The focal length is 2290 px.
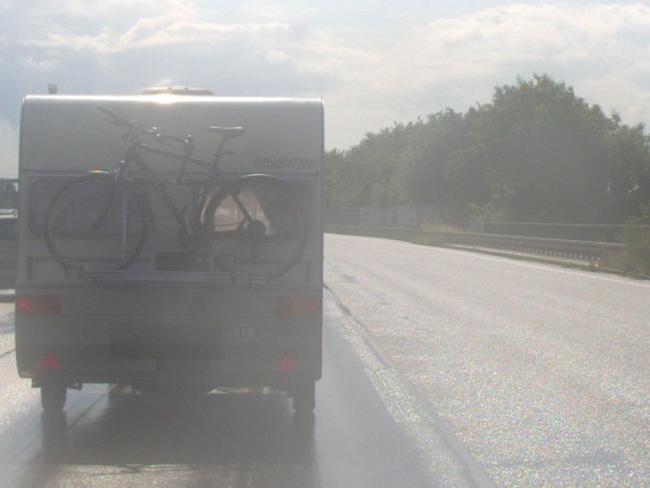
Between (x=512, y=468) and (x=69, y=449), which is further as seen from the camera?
(x=69, y=449)

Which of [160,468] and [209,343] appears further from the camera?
[209,343]

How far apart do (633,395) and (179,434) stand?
16.7 ft

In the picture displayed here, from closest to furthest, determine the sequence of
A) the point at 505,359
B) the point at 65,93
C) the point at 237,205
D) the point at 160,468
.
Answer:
the point at 160,468 → the point at 237,205 → the point at 65,93 → the point at 505,359

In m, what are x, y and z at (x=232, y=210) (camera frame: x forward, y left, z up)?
(15.42, 0.62, 0.23)

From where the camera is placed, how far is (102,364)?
15743mm

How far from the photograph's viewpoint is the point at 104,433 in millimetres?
15909

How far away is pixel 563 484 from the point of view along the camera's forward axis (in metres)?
13.0

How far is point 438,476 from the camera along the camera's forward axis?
1355 cm

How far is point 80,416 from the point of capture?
53.1ft

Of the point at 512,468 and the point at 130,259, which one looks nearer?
the point at 512,468

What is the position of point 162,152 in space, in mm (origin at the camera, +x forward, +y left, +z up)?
(15371, 1089, 610)

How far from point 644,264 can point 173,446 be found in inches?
1942

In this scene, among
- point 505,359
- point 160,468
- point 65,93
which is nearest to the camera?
point 160,468

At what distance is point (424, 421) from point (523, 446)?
1697 mm

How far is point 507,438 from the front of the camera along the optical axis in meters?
15.7

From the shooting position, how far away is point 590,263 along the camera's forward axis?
73586 mm

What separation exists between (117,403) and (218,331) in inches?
33.3

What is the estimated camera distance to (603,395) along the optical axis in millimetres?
19431

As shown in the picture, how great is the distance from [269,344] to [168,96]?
83.4 inches

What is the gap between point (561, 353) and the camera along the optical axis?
2533 centimetres

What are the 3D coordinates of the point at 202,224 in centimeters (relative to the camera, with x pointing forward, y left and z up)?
(1513, 81, 12)

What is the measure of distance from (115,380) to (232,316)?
3.10 feet
